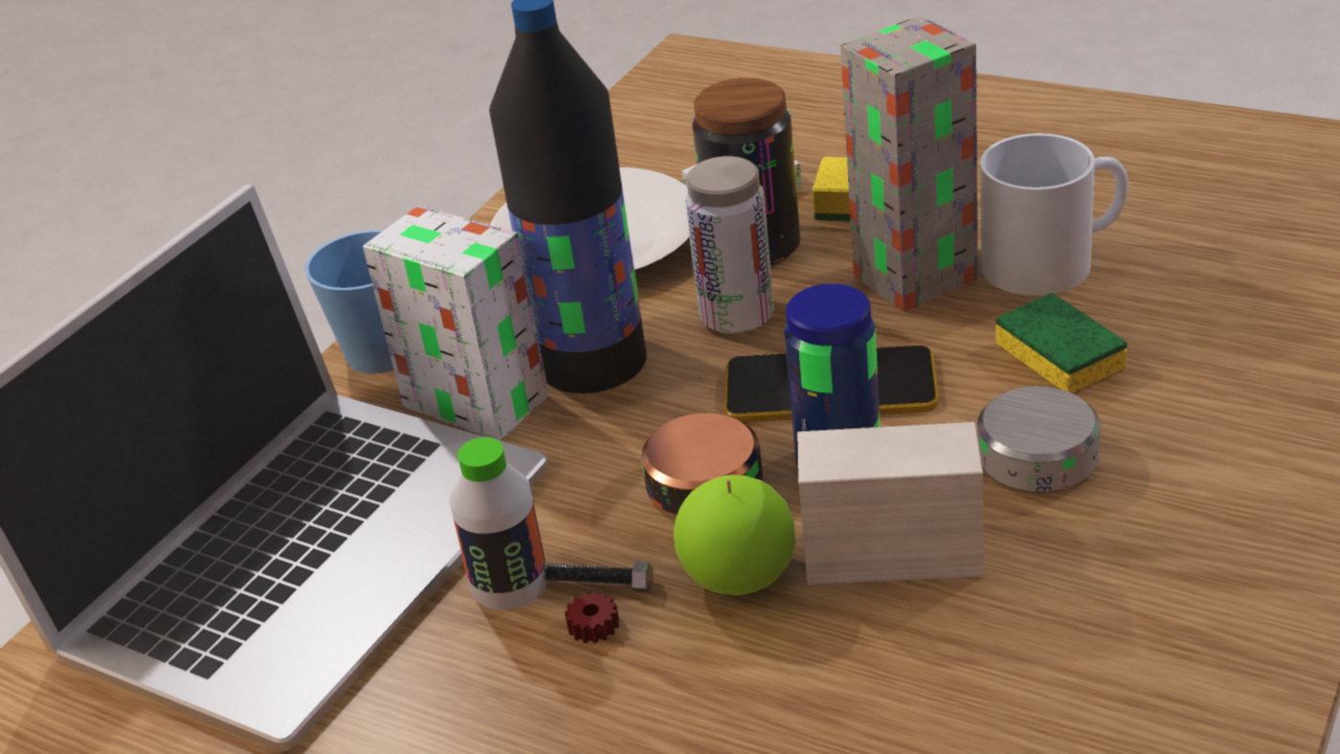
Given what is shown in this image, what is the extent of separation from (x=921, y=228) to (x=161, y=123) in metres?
2.226

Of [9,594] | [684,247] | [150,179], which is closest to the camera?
[684,247]

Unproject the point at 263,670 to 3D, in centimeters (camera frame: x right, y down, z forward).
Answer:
(-26.6, 19.2, 114.2)

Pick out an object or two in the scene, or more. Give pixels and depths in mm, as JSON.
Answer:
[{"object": "box", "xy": [912, 160], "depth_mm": 1336}, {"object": "gear", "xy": [591, 617], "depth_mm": 1145}]

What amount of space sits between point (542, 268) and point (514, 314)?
0.132 ft

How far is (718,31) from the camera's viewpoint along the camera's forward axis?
3310 millimetres

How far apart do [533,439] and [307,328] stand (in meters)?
0.197

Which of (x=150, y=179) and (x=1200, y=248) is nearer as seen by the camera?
(x=1200, y=248)

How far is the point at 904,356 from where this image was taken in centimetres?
134.9

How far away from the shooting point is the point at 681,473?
1222 millimetres

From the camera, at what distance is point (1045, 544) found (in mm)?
1174

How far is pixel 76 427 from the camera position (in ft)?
3.858

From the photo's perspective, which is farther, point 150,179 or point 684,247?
point 150,179

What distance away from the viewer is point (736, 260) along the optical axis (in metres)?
1.365

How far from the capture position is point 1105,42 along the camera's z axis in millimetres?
3098

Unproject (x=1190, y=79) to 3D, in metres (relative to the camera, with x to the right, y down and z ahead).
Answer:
(0.879, -0.502, 2.954)

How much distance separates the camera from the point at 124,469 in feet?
3.985

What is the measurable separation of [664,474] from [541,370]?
17.7 centimetres
